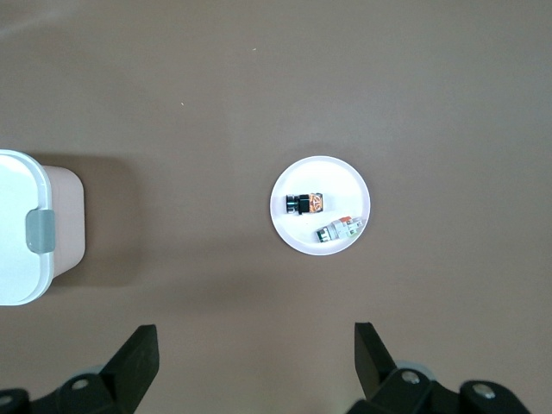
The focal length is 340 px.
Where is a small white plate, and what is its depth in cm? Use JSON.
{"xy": [322, 171], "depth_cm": 62.4}
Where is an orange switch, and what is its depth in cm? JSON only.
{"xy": [305, 203], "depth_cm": 61.2}
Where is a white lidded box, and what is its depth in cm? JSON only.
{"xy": [21, 228], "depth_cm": 49.1}
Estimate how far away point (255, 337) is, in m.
0.661
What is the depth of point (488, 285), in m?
0.639
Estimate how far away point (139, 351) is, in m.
0.129
